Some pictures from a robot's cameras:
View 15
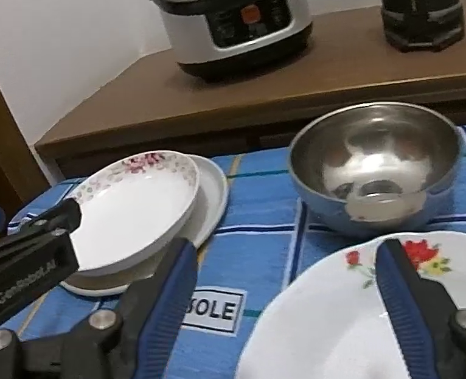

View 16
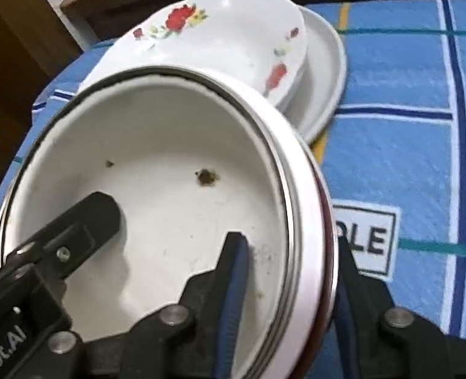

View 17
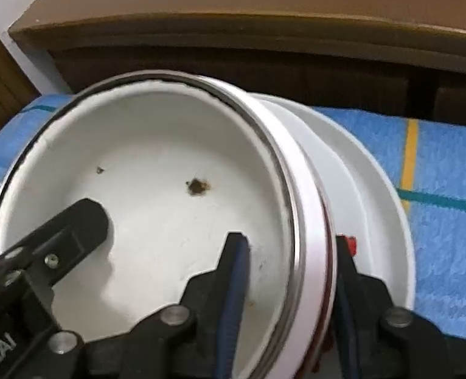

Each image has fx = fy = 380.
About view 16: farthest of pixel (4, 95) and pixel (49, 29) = pixel (4, 95)
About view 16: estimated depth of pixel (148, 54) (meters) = 0.280
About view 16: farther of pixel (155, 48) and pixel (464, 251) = pixel (155, 48)
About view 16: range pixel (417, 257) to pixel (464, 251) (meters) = 0.022
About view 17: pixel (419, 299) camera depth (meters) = 0.136
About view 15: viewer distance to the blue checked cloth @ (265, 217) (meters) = 0.310
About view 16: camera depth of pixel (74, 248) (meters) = 0.119
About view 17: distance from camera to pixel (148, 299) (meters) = 0.135
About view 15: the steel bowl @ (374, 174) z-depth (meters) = 0.279
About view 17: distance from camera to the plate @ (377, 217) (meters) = 0.157
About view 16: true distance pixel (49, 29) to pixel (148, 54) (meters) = 0.223
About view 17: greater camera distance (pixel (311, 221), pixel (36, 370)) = pixel (311, 221)
